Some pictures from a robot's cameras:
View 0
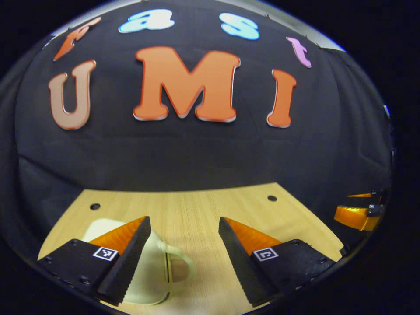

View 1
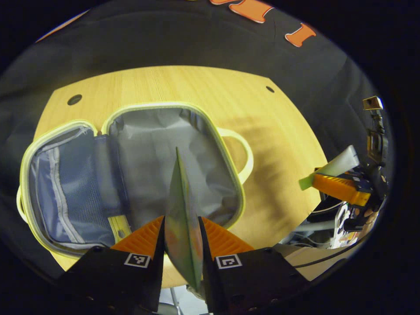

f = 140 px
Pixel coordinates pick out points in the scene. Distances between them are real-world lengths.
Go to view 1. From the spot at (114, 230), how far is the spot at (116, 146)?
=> 18.2 centimeters
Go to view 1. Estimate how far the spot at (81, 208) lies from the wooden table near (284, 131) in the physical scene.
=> 68.8 centimeters
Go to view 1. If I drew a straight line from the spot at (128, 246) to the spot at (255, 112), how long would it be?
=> 54.8 centimeters
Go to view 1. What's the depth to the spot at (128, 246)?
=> 6.7 centimeters
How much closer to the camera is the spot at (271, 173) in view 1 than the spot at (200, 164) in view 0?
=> 14.3 centimeters
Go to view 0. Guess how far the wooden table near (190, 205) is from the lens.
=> 54.0 centimeters
